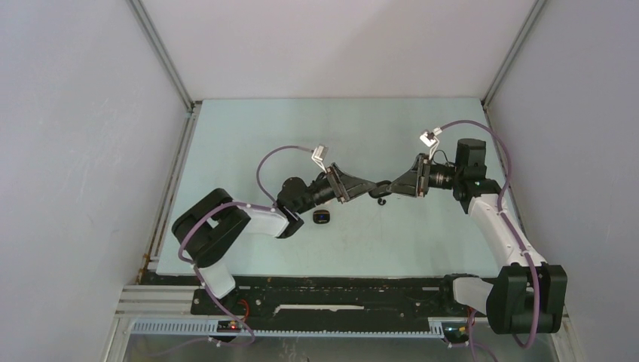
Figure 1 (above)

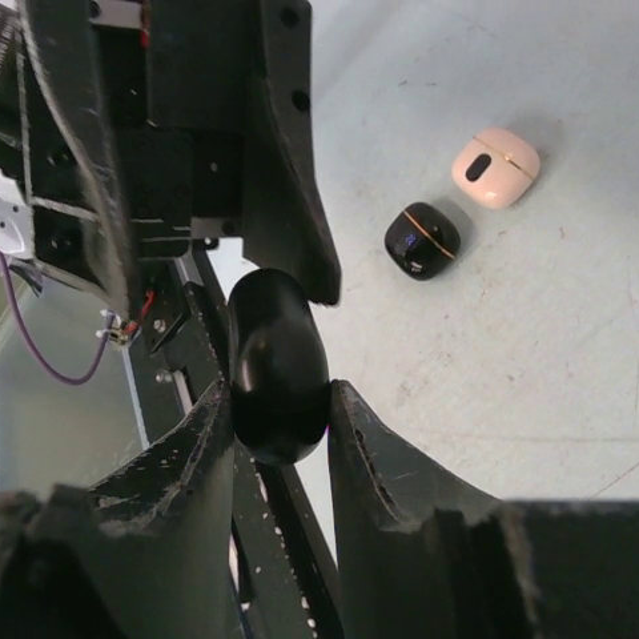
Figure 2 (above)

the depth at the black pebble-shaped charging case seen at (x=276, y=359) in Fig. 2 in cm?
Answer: 13.2 cm
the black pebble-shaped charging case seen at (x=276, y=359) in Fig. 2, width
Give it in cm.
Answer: 2.3 cm
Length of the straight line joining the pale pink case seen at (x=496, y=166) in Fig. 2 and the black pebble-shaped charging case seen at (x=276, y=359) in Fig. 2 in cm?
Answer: 27.2 cm
